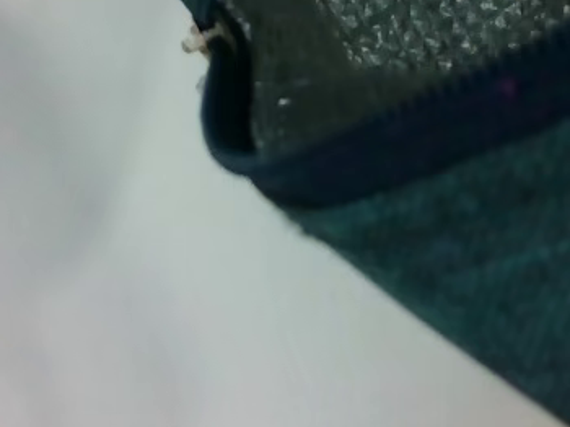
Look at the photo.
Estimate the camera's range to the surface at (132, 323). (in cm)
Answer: 26.1cm from the camera.
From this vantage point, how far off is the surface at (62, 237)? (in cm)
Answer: I'd estimate 27.3cm.
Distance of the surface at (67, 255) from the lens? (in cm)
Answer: 27.1cm, roughly.
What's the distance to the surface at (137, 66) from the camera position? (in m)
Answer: Maybe 0.275m.
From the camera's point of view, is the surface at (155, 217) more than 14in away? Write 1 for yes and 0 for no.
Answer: 0
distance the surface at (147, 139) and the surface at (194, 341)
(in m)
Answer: I'd say 0.056m.
